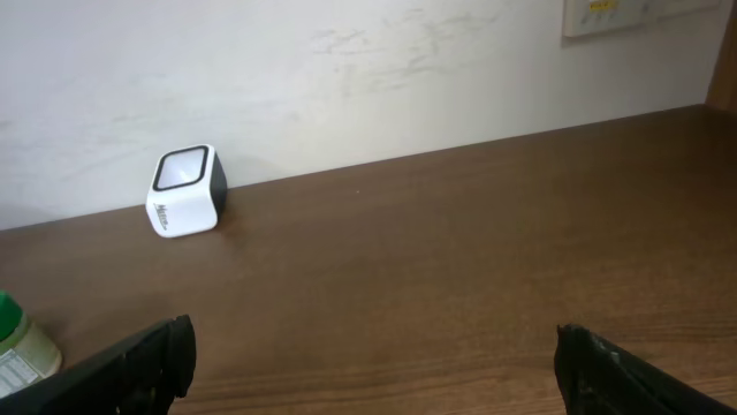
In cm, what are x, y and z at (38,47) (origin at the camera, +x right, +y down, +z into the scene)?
(-46.3, -22.4, 52.5)

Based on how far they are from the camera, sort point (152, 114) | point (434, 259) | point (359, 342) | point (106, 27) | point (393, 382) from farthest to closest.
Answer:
point (152, 114), point (106, 27), point (434, 259), point (359, 342), point (393, 382)

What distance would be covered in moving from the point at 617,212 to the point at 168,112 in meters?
0.622

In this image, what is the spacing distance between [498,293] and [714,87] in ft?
1.885

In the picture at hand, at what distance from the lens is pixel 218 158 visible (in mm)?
576

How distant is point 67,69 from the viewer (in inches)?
21.25

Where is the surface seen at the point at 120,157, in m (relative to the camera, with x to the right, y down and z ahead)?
(-0.403, -0.080, 0.610)

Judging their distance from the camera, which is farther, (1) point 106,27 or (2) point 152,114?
(2) point 152,114

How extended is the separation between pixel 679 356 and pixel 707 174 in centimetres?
29.3

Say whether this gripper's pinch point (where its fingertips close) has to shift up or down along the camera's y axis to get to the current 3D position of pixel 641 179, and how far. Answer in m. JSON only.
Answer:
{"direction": "up", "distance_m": 0.067}

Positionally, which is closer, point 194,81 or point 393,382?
point 393,382

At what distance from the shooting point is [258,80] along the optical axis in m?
0.558

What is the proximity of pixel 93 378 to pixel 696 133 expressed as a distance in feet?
2.304

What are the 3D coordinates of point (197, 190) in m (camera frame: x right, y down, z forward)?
(-0.224, -0.021, 0.498)

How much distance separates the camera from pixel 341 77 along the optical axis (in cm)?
56.0

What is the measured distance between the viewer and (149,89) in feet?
1.829

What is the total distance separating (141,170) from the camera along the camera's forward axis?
62.1 cm

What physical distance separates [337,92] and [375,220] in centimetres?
22.5

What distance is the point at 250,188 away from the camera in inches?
24.51

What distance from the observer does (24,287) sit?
47.6 cm

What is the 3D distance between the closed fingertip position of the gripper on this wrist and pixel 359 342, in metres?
0.225

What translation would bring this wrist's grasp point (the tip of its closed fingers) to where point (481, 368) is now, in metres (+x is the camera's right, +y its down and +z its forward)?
(0.084, 0.082, 0.173)

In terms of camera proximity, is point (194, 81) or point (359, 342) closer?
point (359, 342)

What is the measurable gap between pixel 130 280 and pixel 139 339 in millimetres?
438

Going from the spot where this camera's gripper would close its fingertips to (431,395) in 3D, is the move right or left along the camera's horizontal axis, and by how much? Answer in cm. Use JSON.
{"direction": "right", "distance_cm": 4.6}

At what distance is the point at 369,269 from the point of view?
38.7 cm

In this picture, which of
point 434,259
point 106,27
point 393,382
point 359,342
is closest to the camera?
point 393,382
